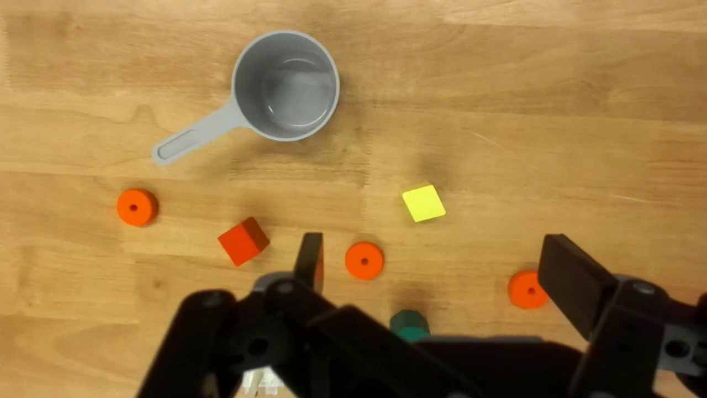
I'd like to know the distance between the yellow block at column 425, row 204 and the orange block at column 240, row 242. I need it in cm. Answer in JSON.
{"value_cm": 16.8}
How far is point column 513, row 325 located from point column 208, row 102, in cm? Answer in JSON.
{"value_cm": 36.4}
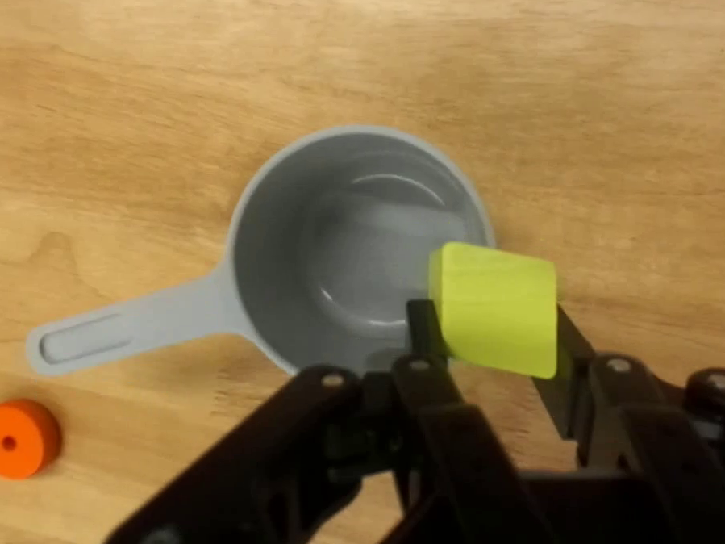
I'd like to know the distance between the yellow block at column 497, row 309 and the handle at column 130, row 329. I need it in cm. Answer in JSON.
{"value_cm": 12.4}
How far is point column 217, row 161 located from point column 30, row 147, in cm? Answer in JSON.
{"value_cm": 8.9}
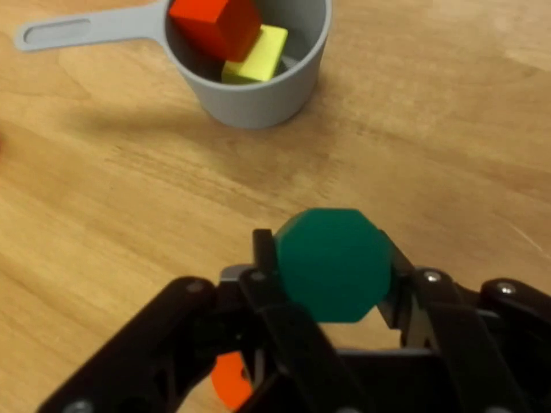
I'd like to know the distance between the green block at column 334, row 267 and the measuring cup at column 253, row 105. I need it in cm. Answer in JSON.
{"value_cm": 10.6}
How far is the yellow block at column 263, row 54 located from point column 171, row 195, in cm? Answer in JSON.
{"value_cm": 9.6}
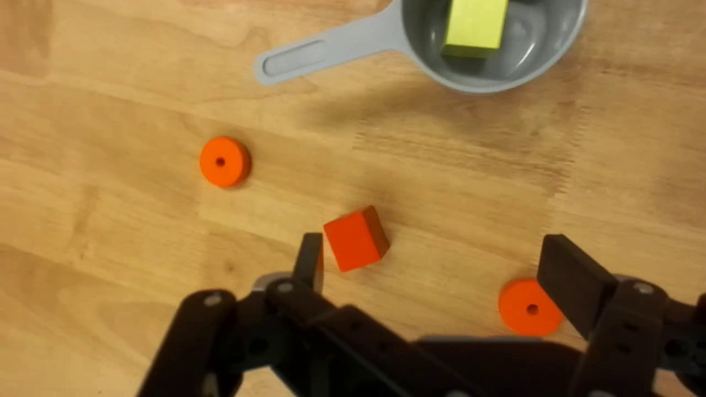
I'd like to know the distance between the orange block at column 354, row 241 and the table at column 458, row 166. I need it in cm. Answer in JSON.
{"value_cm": 8.2}
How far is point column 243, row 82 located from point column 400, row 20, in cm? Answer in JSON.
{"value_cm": 13.5}
